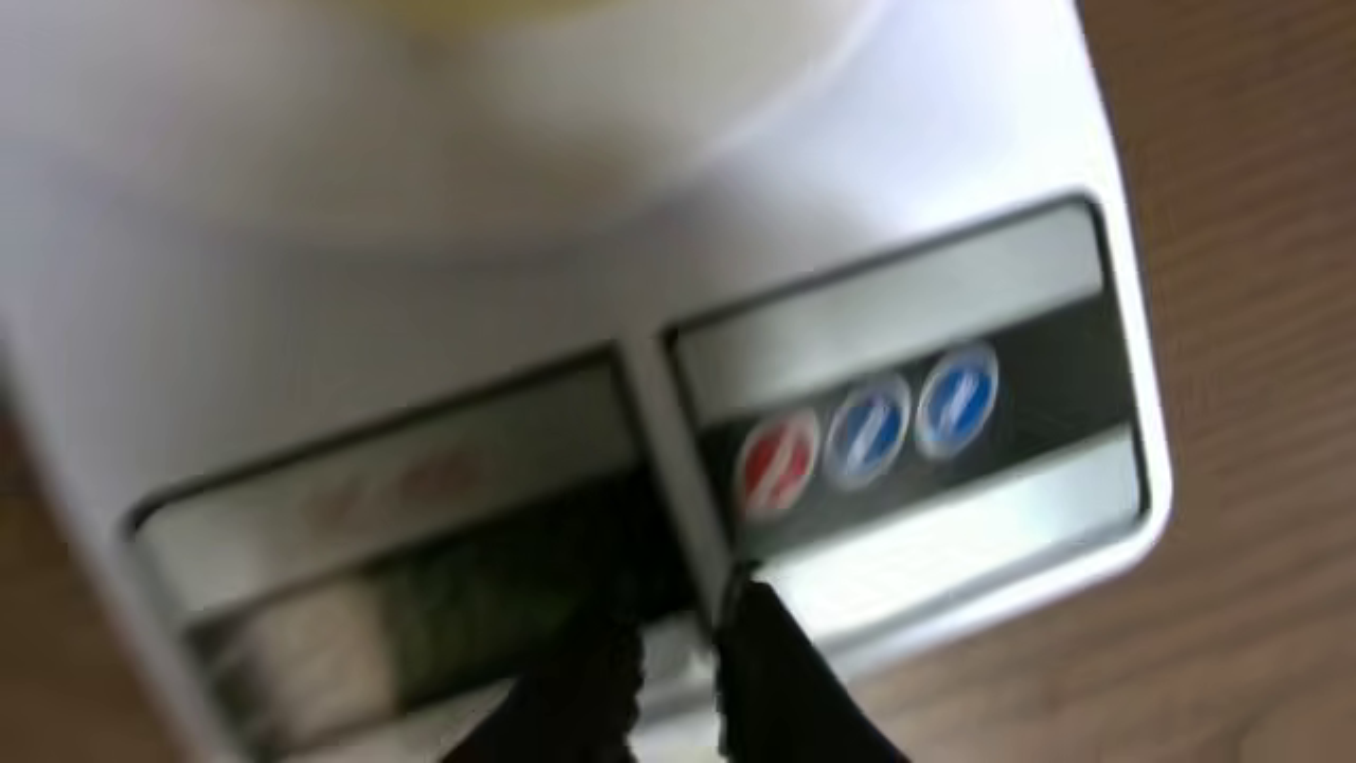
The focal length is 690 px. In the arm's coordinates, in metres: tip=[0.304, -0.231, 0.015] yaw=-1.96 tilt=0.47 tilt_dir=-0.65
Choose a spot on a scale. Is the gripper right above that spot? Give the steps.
Scale: at (835, 352)
Going straight down, the gripper lands at: (675, 617)
Error right in the image ≈ 0.021 m
Error up in the image ≈ 0.038 m
Image right, in the arm's axes = (cos(yaw), sin(yaw)) = (cos(-1.96), sin(-1.96)) = (-0.379, -0.925)
Image up, in the arm's axes = (-sin(yaw), cos(yaw)) = (0.925, -0.379)
Move = error right × image right + error up × image up = 0.021 × (-0.379, -0.925) + 0.038 × (0.925, -0.379) = (0.027, -0.034) m
Target = tip + move = (0.304, -0.231) + (0.027, -0.034) = (0.331, -0.265) m
Length of the move = √(0.027² + (-0.034)²) = 0.043 m
Lined up (within 0.02 m)? 0.043 ≥ 0.02, so no
